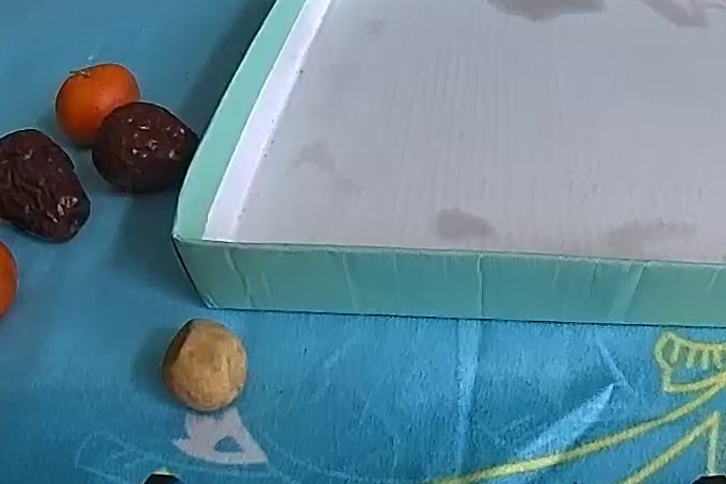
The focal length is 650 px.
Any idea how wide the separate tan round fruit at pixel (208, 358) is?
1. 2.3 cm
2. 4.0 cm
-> 1
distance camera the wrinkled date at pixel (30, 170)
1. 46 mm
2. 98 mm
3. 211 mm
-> 3
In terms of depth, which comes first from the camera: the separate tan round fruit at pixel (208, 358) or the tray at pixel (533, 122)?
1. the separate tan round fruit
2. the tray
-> 1
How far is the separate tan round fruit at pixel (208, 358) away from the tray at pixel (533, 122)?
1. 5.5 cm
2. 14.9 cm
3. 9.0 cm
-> 2
